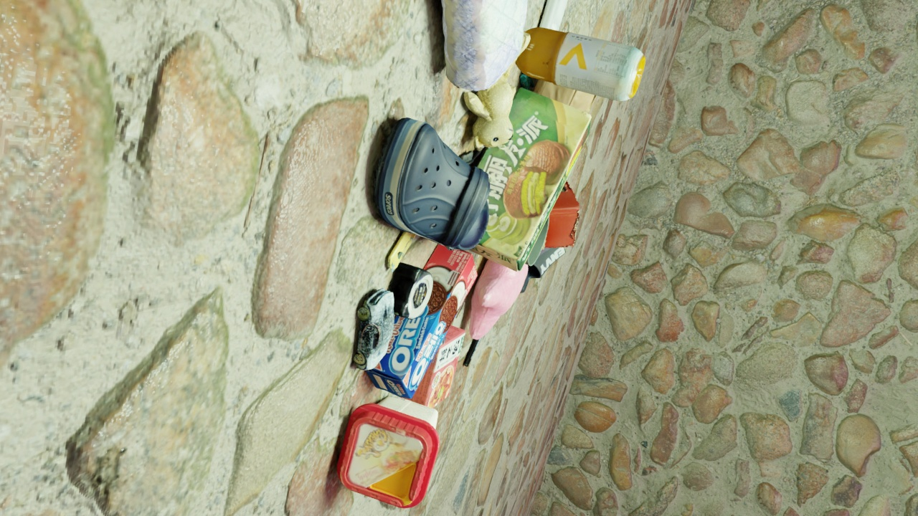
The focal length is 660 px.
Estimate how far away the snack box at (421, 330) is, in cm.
86.7
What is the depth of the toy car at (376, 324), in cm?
76.7
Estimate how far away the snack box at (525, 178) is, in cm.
92.3
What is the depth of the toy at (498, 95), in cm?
84.2
